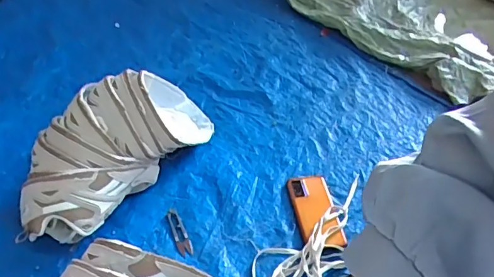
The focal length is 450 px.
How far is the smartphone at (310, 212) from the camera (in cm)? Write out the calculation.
Opposite edges: (306, 176), (328, 244)
Real size parallel to the image plane ≈ 13.3 cm
Size in pixels = √((328 − 306)² + (244 − 176)²) = 71 px
Distance = focal length × real size ÷ size in pixels = 450 × 13.3 ÷ 71 = 84.3 cm
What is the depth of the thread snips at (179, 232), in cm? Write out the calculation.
Opposite edges: (171, 209), (189, 254)
Real size parallel to the image plane ≈ 8.8 cm
Size in pixels = √((189 − 171)² + (254 − 209)²) = 48 px
Distance = focal length × real size ÷ size in pixels = 450 × 8.8 ÷ 48 = 82.5 cm
